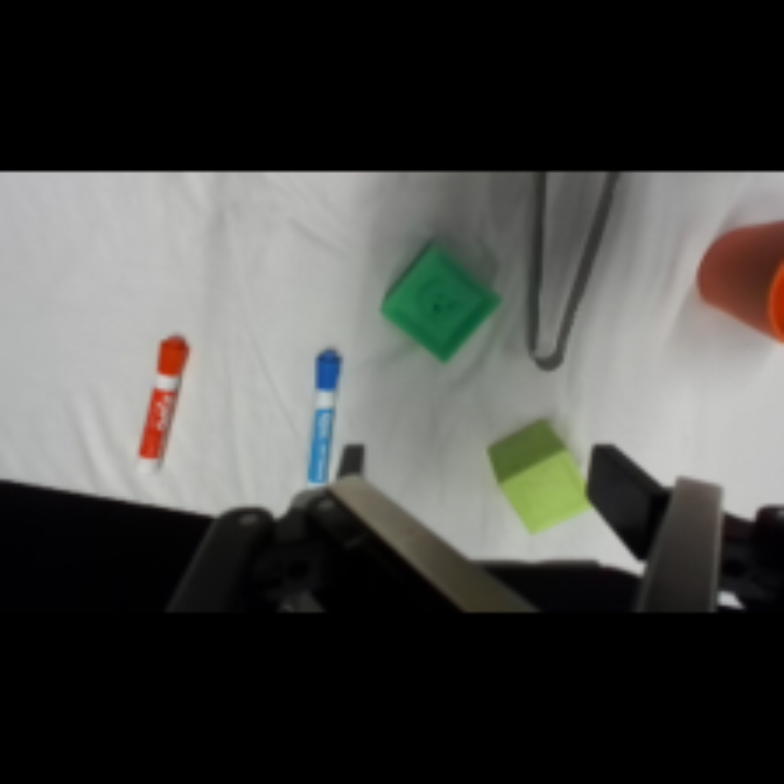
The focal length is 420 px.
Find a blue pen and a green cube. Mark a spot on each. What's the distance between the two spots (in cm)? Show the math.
Blue pen: at (327, 365), depth ≈ 32.4 cm
Green cube: at (435, 299), depth ≈ 27.1 cm
Offset in the image plane ≈ 8.7 cm
Depth offset = 32.4 - 27.1 = 5.3 cm
Straight-line distance = √(offset in the image plane² + depth offset²) = √(8.7² + 5.3²) = 10.2 cm
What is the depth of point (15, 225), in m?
0.302
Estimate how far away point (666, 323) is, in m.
0.320
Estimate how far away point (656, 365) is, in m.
0.333
